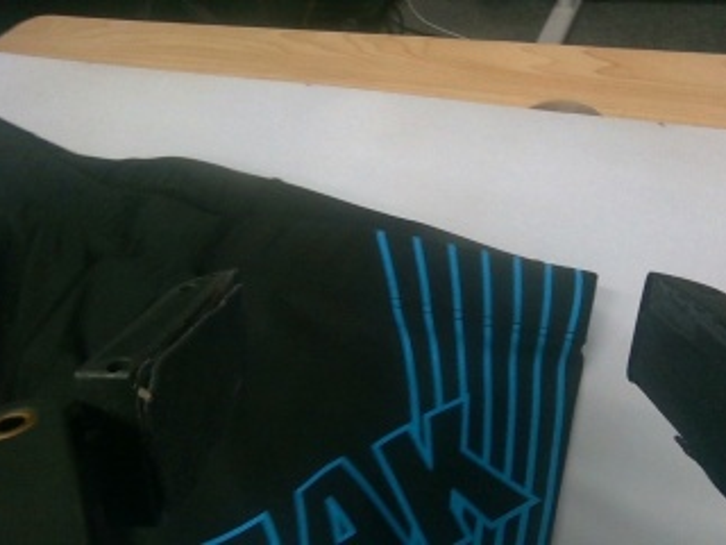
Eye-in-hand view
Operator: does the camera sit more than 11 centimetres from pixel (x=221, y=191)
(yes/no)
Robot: Yes
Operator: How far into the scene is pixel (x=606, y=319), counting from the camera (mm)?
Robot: 175 millimetres
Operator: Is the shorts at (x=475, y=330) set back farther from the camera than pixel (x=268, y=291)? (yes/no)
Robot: No
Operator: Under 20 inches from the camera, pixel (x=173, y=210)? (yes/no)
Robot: Yes
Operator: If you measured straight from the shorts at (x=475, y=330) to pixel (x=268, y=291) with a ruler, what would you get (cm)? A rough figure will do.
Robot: 8 centimetres
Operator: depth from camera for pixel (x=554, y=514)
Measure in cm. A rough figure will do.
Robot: 14 centimetres
